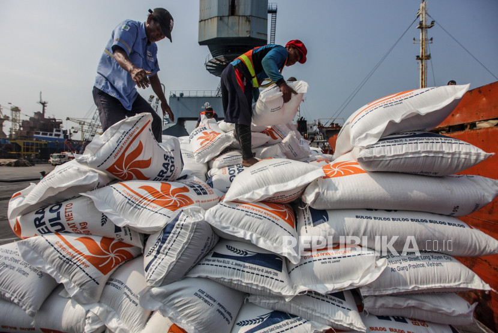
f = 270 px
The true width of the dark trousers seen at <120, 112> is 0.38 m.
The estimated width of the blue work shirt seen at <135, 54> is 0.58 m.
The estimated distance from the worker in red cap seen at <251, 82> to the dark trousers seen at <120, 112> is 1.09 m.
